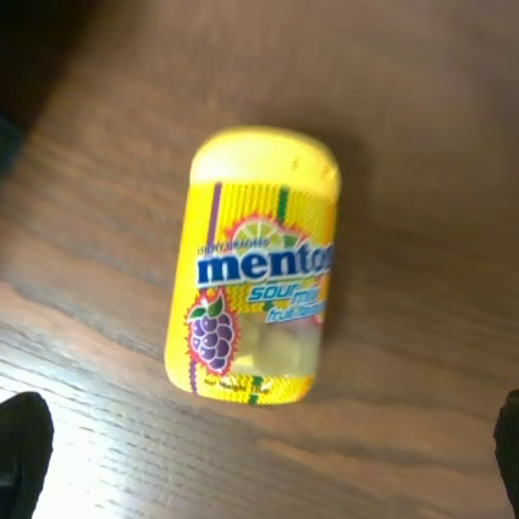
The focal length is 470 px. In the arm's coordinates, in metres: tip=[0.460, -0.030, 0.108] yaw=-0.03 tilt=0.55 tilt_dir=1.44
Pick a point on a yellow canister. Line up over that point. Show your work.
Yellow canister: at (244, 340)
Going straight down, the gripper lands at: (255, 385)
Gap right in the picture ≈ -0.004 m
Gap up in the picture ≈ 0.014 m
Picture right, in the arm's axes = (cos(yaw), sin(yaw)) = (cos(-0.03), sin(-0.03)) = (1.000, -0.030)
Picture up, in the arm's axes = (-sin(yaw), cos(yaw)) = (0.030, 1.000)
Move = gap right × picture right + gap up × picture up = -0.004 × (1.000, -0.030) + 0.014 × (0.030, 1.000) = (-0.004, 0.014) m
New position = tip + move = (0.460, -0.030) + (-0.004, 0.014) = (0.456, -0.016) m
Length of the move = √((-0.004)² + 0.014²) = 0.015 m
Lined up before moving (within 0.02 m)? 0.015 < 0.02, so yes
